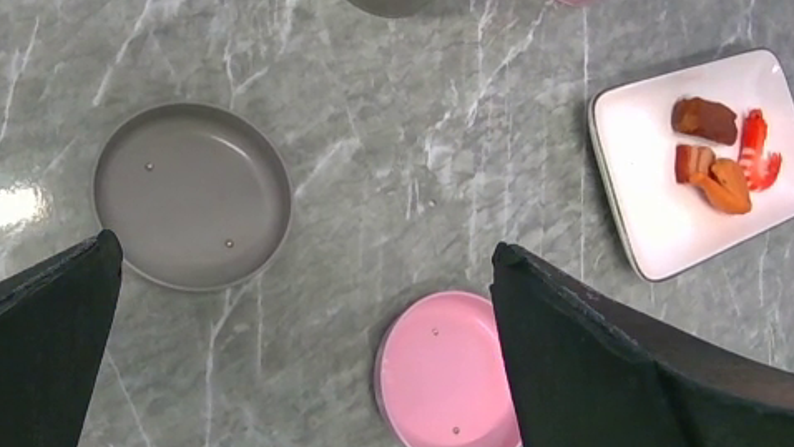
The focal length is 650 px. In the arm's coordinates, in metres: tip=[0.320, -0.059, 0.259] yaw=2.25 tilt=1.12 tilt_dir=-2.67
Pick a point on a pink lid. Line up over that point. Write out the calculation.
Pink lid: at (444, 401)
Going straight down, the gripper lands at: (159, 280)
Offset right in the picture ≈ 0.195 m
Offset up in the picture ≈ -0.072 m
Picture right, in the arm's axes = (cos(yaw), sin(yaw)) = (cos(2.25), sin(2.25)) = (-0.628, 0.778)
Picture up, in the arm's axes = (-sin(yaw), cos(yaw)) = (-0.778, -0.628)
Move = offset right × picture right + offset up × picture up = 0.195 × (-0.628, 0.778) + (-0.072) × (-0.778, -0.628) = (-0.066, 0.197) m
New position = tip + move = (0.320, -0.059) + (-0.066, 0.197) = (0.254, 0.138) m
Length of the move = √((-0.066)² + 0.197²) = 0.208 m
Lined up before the move (within 0.02 m)? 0.208 ≥ 0.02, so no
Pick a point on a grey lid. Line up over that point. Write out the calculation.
Grey lid: at (193, 188)
Going straight down, the gripper lands at: (159, 280)
Offset right in the picture ≈ 0.023 m
Offset up in the picture ≈ 0.055 m
Picture right, in the arm's axes = (cos(yaw), sin(yaw)) = (cos(2.25), sin(2.25)) = (-0.628, 0.778)
Picture up, in the arm's axes = (-sin(yaw), cos(yaw)) = (-0.778, -0.628)
Move = offset right × picture right + offset up × picture up = 0.023 × (-0.628, 0.778) + 0.055 × (-0.778, -0.628) = (-0.057, -0.017) m
New position = tip + move = (0.320, -0.059) + (-0.057, -0.017) = (0.263, -0.076) m
Length of the move = √((-0.057)² + (-0.017)²) = 0.059 m
Lined up before the move (within 0.02 m)? 0.059 ≥ 0.02, so no
